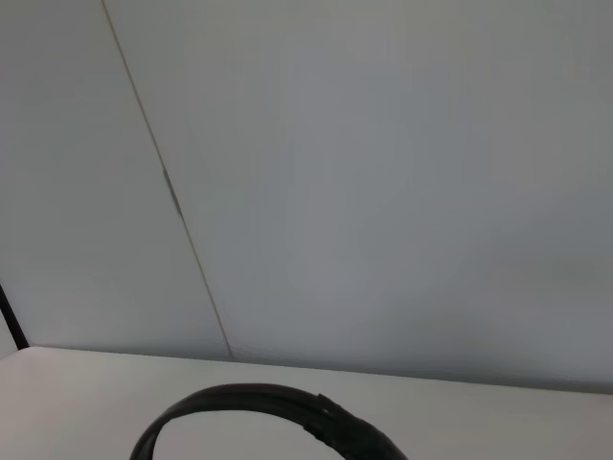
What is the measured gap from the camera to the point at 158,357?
0.655 m

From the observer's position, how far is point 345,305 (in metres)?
0.502

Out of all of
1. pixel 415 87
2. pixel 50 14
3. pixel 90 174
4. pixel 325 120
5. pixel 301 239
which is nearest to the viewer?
pixel 415 87

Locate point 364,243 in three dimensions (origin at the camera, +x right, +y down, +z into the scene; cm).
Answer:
(4.2, 1.0, 46.8)

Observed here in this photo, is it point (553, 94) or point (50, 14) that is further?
point (50, 14)

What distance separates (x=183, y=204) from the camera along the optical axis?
0.564 meters

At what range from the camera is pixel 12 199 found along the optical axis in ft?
2.374

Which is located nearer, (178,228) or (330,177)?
(330,177)

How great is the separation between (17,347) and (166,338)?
31.8 centimetres

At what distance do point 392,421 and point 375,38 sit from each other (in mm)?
270

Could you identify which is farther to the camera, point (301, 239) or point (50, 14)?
point (50, 14)

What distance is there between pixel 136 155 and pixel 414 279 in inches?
11.85

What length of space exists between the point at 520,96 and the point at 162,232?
14.82 inches

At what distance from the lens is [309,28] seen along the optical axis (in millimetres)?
423

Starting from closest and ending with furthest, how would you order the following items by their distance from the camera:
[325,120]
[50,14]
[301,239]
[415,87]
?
[415,87] → [325,120] → [301,239] → [50,14]

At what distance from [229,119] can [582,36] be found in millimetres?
277

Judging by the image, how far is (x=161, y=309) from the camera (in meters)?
0.645

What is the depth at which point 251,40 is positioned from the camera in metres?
0.454

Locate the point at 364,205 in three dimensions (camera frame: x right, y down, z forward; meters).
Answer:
(0.041, -0.020, 0.454)

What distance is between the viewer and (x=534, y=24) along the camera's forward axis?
0.344m

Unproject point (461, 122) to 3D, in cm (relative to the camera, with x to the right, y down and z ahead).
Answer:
(9.9, -7.3, 38.9)

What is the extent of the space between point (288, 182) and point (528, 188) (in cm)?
19.2

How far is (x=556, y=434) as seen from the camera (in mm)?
360
